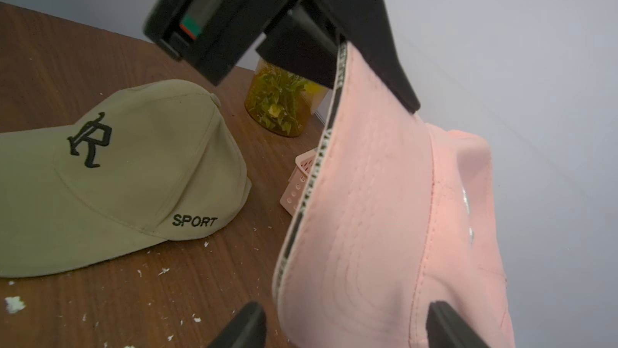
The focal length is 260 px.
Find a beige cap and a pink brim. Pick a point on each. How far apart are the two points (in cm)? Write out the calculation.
Beige cap: pixel (106, 175), depth ~ 25.1 cm
Pink brim: pixel (377, 216), depth ~ 10.4 cm
Gap across the image ~ 24.1 cm
Depth gap = 25.1 - 10.4 = 14.7 cm
Straight-line distance = sqrt(gap across the image**2 + depth gap**2) = sqrt(24.1**2 + 14.7**2) = 28.2 cm
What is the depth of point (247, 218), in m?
0.389
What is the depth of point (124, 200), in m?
0.253
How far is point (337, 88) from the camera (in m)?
0.093
